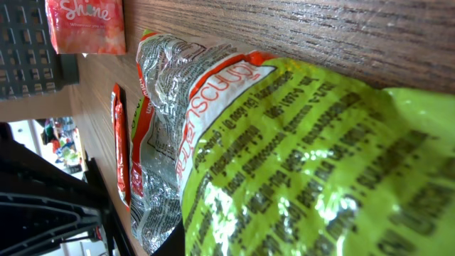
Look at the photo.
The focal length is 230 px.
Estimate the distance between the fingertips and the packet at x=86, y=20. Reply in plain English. Around 17.6 cm, I'd say.
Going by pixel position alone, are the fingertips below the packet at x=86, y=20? Yes.
